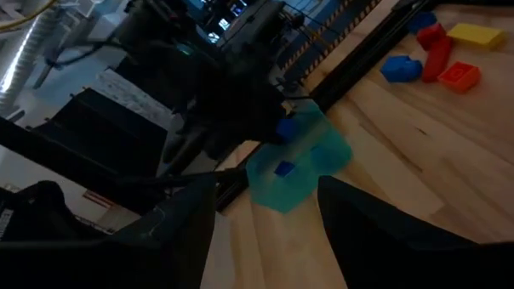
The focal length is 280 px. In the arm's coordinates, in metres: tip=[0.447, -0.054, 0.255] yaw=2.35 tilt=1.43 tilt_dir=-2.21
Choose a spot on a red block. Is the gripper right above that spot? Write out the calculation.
Red block: at (441, 49)
Going straight down, the gripper lands: below the picture
Gap right in the picture ≈ 0.165 m
Gap up in the picture ≈ 0.338 m
Picture right, in the arm's axes = (cos(yaw), sin(yaw)) = (cos(2.35), sin(2.35)) = (-0.703, 0.711)
Picture up, in the arm's axes = (-sin(yaw), cos(yaw)) = (-0.711, -0.703)
Move = gap right × picture right + gap up × picture up = 0.165 × (-0.703, 0.711) + 0.338 × (-0.711, -0.703) = (-0.356, -0.120) m
Target = tip + move = (0.447, -0.054) + (-0.356, -0.120) = (0.091, -0.174) m
Length of the move = √((-0.356)² + (-0.120)²) = 0.376 m
Lined up (within 0.02 m)? 0.376 ≥ 0.02, so no
